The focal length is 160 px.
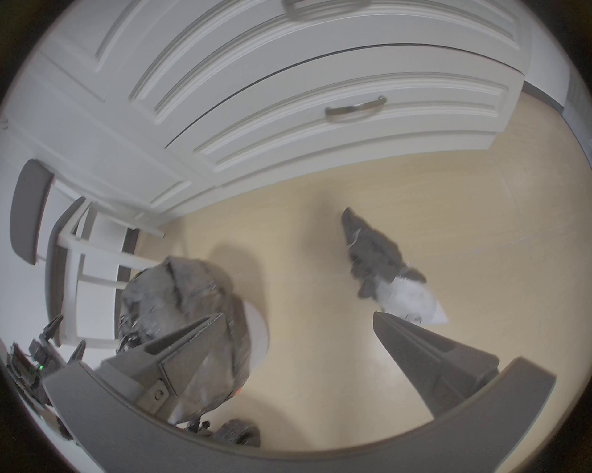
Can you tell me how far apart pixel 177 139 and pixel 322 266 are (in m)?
0.420

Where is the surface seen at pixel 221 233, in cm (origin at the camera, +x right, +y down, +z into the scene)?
(-23.9, -1.1, 48.2)

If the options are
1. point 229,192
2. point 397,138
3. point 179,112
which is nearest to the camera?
point 179,112

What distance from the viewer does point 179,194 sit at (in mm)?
447

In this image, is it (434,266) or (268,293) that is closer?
(434,266)

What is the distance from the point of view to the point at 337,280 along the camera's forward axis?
312mm

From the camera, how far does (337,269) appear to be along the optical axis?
31.8cm

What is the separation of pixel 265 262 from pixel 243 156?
259mm

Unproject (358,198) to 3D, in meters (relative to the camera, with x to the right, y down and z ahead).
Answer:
(0.142, -0.089, 0.346)

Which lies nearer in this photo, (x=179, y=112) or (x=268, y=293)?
(x=179, y=112)

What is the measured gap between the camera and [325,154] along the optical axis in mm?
345

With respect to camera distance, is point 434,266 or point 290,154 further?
point 290,154

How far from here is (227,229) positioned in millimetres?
476

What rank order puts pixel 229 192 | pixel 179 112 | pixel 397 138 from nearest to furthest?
pixel 179 112, pixel 397 138, pixel 229 192

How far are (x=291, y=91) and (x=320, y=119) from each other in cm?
7.5

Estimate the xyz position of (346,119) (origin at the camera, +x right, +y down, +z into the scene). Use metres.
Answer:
(0.093, -0.220, 0.249)

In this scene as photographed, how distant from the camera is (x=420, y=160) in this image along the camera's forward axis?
0.308 metres

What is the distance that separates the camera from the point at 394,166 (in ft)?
1.083

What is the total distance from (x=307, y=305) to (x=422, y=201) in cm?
33.2

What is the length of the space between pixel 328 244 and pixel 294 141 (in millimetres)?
231

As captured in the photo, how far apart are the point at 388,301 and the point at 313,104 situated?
1.135 feet

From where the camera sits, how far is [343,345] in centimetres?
26.4

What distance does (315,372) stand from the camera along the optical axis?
261mm
